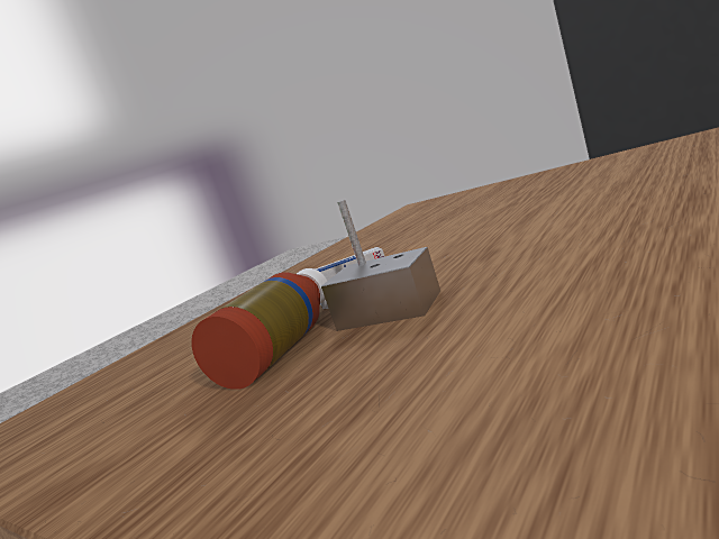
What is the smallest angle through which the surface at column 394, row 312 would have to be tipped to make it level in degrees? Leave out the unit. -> 90
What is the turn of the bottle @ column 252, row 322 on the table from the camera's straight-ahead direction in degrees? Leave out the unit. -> 26
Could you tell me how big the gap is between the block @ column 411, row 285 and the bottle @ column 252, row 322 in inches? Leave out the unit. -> 0.4
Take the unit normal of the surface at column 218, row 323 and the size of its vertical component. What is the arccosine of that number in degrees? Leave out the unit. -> 90
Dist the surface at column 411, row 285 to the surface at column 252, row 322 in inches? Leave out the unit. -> 3.9
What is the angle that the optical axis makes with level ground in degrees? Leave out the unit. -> 12
